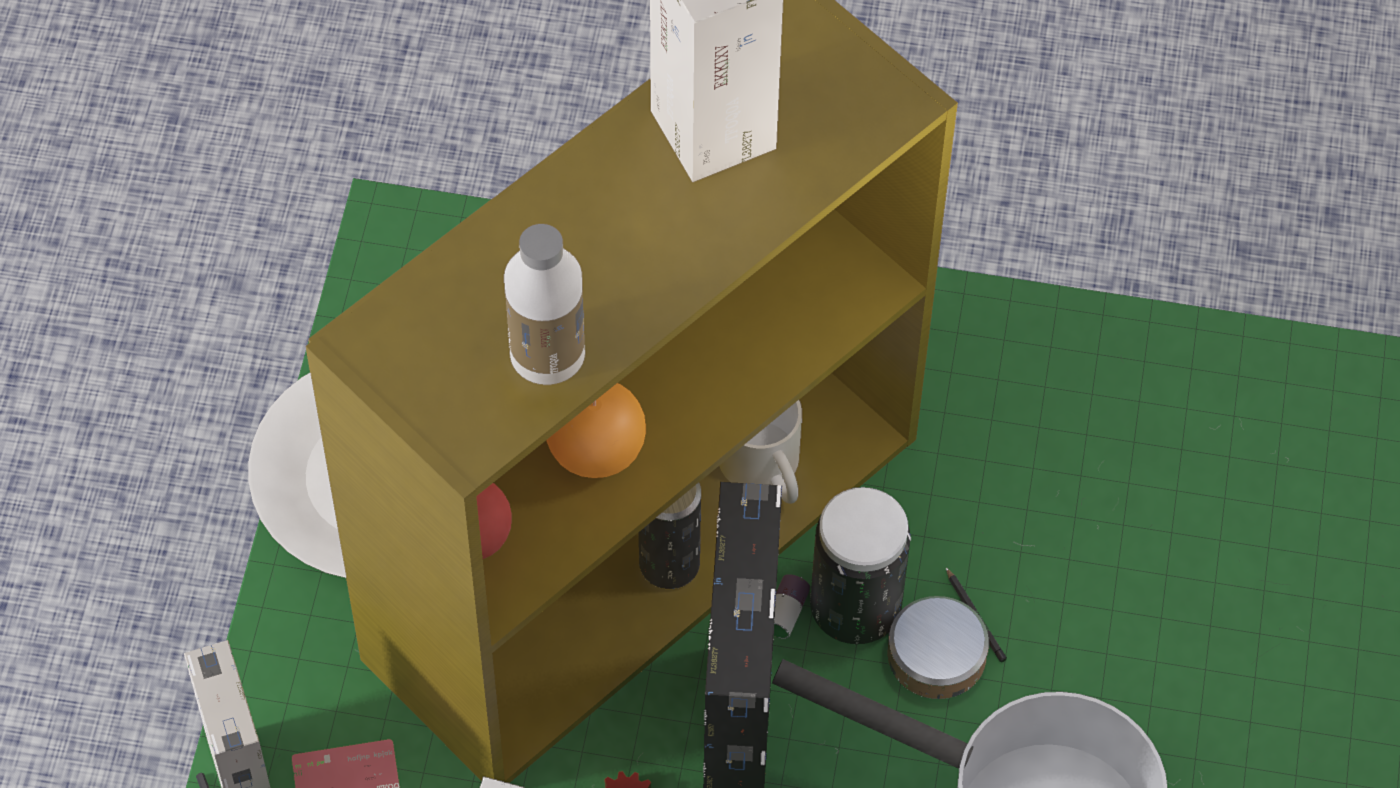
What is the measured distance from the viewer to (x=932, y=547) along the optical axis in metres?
3.018

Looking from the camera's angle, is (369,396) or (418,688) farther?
(418,688)

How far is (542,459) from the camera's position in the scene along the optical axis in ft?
9.044

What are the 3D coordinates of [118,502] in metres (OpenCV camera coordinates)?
(-0.631, 0.118, 3.733)

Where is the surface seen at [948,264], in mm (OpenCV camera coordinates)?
(281, -147, 3897)

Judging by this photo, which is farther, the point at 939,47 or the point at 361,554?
the point at 939,47

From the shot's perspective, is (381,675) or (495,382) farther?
(381,675)

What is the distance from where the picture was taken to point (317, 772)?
9.526 ft

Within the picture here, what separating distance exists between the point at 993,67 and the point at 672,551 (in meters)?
1.286

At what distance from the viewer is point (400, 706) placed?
9.633 ft

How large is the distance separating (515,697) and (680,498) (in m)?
0.228

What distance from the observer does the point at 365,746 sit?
291.6cm

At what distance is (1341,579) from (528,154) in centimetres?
130.2

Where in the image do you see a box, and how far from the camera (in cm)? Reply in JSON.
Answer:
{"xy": [741, 635], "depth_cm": 264.6}

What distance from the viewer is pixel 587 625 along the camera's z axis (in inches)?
116.70

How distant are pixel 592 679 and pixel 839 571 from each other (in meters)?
0.242

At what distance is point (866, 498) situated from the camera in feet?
9.427

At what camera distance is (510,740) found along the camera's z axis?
9.543 ft
